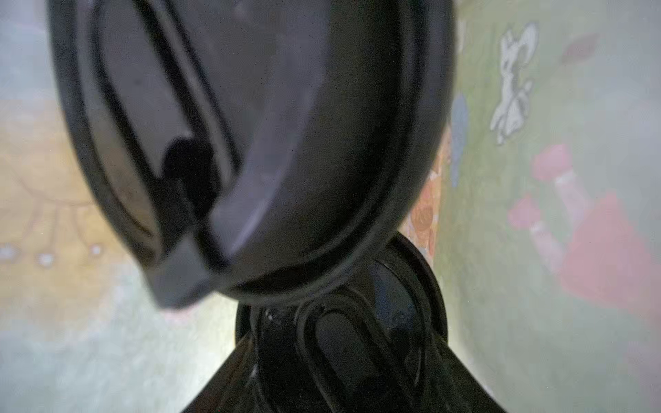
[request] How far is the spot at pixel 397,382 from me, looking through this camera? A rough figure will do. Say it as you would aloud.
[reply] Seventy-six millimetres.
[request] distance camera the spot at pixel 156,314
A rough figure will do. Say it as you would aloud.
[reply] Two hundred twenty-seven millimetres.
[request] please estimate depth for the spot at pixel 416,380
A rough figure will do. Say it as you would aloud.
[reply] Seventy-two millimetres.
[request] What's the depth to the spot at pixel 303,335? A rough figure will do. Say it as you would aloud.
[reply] Seventy-nine millimetres.
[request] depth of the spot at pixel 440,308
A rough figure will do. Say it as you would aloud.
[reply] Eighty-nine millimetres.
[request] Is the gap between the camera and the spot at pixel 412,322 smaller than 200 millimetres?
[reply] Yep.
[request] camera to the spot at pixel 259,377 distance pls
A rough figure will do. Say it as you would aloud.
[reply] Seventy-nine millimetres.
